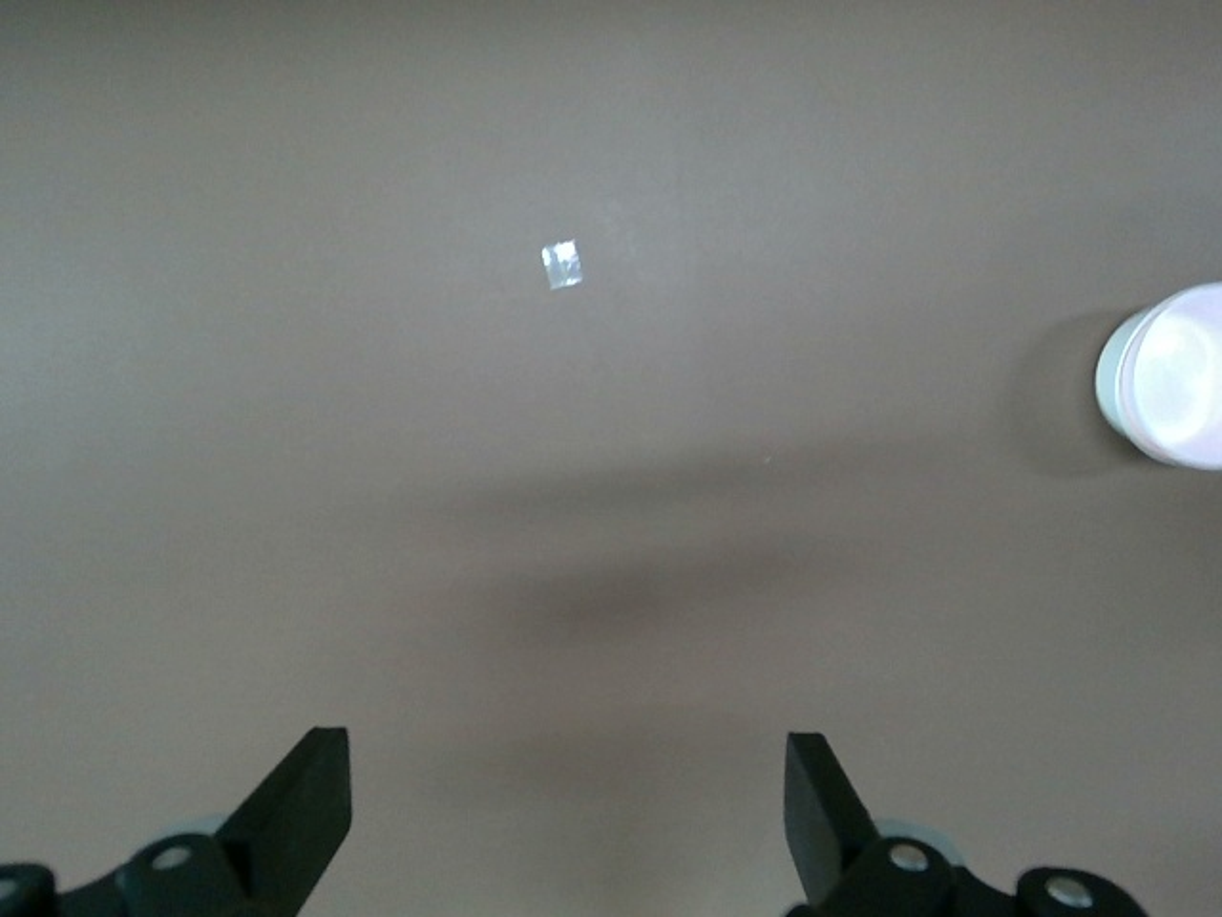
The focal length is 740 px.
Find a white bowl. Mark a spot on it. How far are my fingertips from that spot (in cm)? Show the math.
Where the fingertips would meet: pixel (570, 746), depth ~ 16.4 cm
White bowl: pixel (1159, 363), depth ~ 51.8 cm
Ahead = object depth - fingertip depth = 51.8 - 16.4 = 35.4 cm
Right of the fingertips ~ 39.4 cm
Down from the fingertips ~ -13.5 cm
Distance = sqrt(ahead**2 + right**2 + down**2) = sqrt(35.4**2 + 39.4**2 + (-13.5)**2) = 54.7 cm
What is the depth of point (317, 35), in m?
0.509
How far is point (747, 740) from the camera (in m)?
0.605
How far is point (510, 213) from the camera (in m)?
0.528
